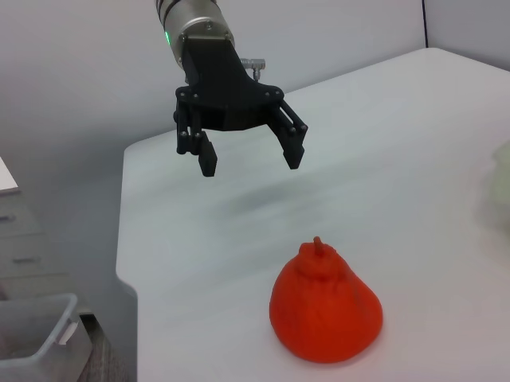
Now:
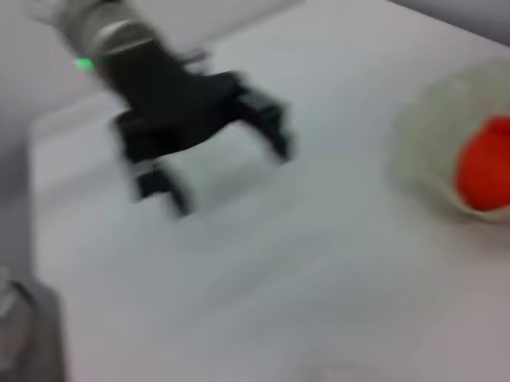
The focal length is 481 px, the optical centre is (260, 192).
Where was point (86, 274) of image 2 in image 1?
[144, 272]
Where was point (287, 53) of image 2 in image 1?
[361, 97]
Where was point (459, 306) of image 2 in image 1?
out of view
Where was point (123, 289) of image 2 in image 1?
[178, 288]
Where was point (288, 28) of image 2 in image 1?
[364, 76]
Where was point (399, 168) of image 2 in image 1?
[476, 202]
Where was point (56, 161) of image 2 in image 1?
[129, 174]
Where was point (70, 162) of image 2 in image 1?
[142, 176]
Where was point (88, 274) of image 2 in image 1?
[146, 272]
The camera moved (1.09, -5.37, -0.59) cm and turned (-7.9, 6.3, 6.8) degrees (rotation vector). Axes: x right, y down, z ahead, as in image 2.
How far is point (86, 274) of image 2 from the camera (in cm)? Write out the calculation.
Match in image 1: (144, 272)
Lens distortion: small
Corrected for the turn = (144, 272) rotated by (7.9, -6.3, -6.8) degrees = (95, 223)
Parallax in y = 223 - 274 = -51 px
Pixels from centre = 223 - 192 = 31 px
Depth = (focal length * move down - pixels from centre * move ahead) / parallax = (481 * (-5.37) - 31 * (-0.59)) / (-51) = (-2582.97 - (-18.29)) / (-51) = -2564.68 / (-51) = 50.3 cm
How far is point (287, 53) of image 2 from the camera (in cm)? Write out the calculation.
Match in image 1: (361, 97)
Lens distortion: small
Corrected for the turn = (361, 97) rotated by (7.9, -6.3, -6.8) degrees = (294, 19)
Parallax in y = 19 - 53 = -34 px
Pixels from centre = 19 - 192 = -173 px
Depth = (focal length * move down - pixels from centre * move ahead) / parallax = (481 * (-5.37) - (-173) * (-0.59)) / (-34) = (-2582.97 - 102.07) / (-34) = -2685.04 / (-34) = 79.0 cm
